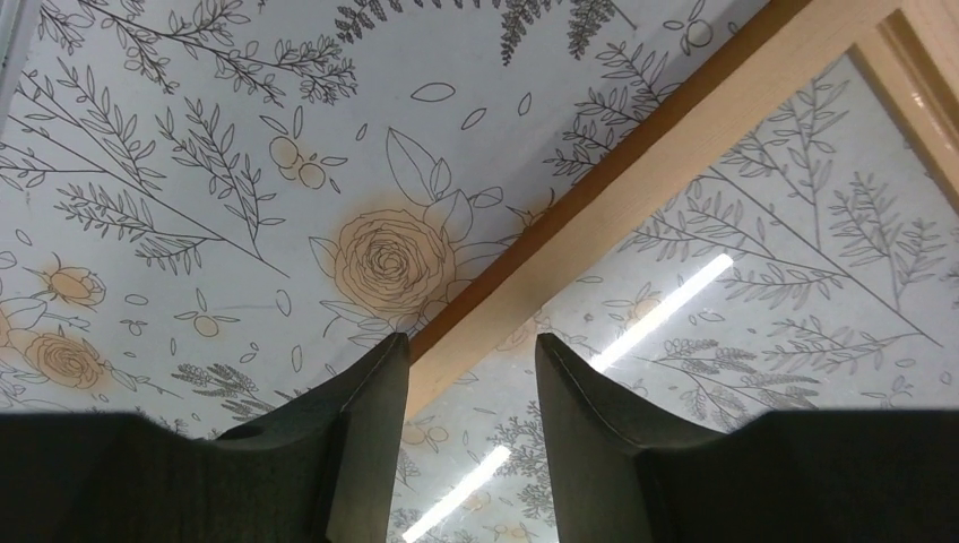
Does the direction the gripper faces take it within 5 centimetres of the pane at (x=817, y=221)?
No.
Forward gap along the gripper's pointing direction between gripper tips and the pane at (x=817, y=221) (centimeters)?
About 2.7 centimetres.
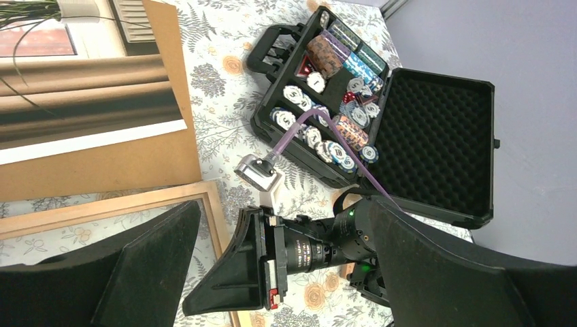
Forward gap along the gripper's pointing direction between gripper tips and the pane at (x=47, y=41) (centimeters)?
About 27.9 centimetres.
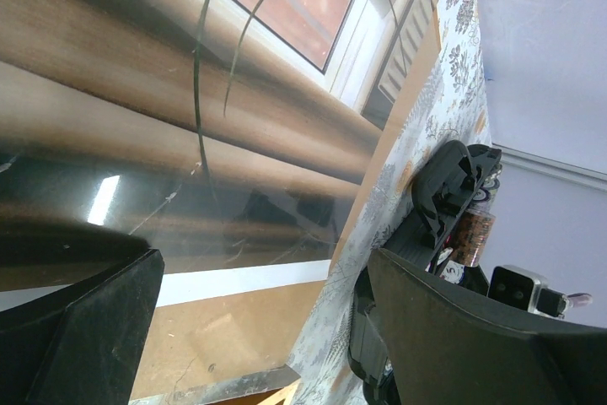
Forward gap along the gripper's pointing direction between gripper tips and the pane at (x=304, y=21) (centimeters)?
About 8.7 centimetres.
